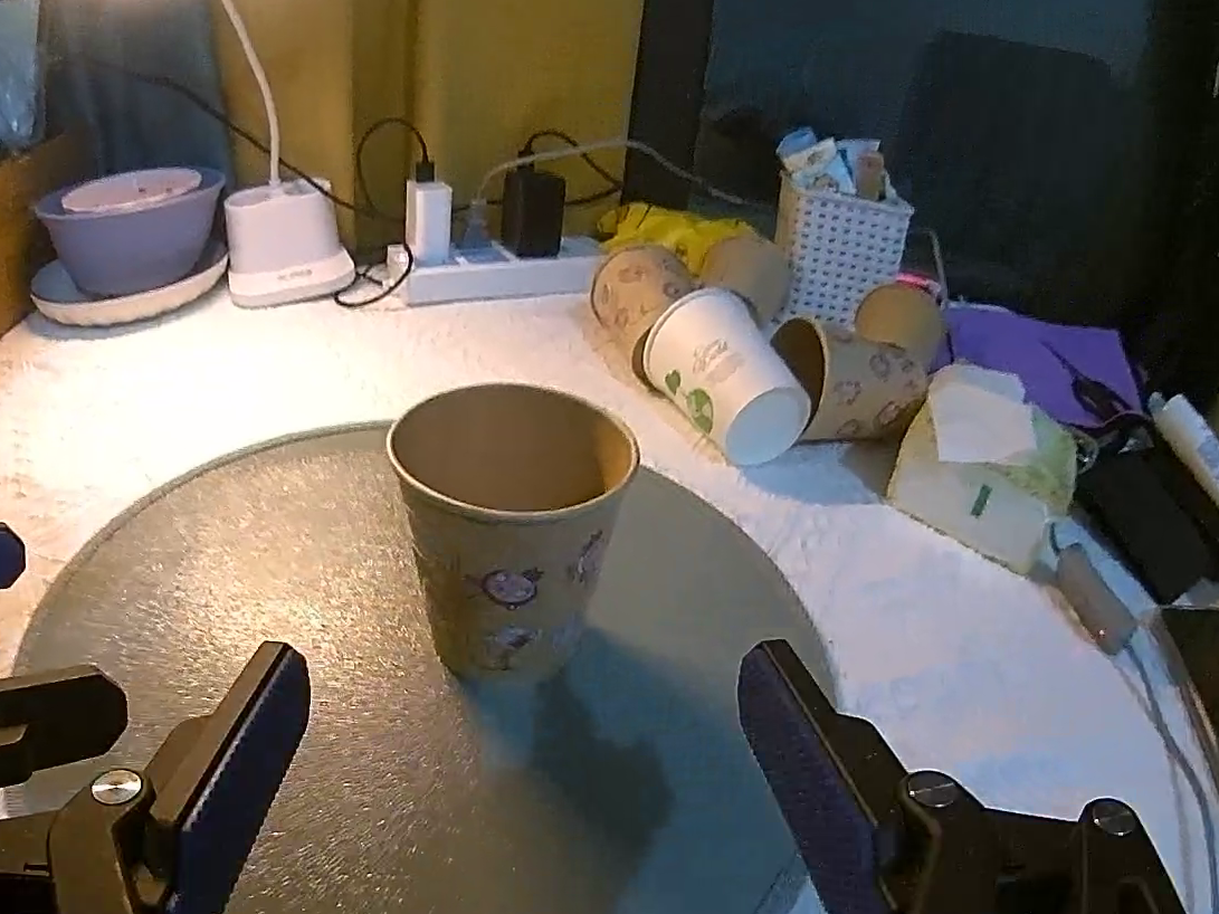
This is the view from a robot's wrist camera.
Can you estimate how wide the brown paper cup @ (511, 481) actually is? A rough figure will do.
approximately 0.06 m
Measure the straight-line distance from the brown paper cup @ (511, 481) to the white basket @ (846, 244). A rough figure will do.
approximately 0.39 m
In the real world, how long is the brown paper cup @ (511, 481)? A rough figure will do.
approximately 0.10 m
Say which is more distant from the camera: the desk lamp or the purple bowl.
the desk lamp
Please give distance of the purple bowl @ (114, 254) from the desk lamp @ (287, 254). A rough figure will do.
approximately 0.15 m
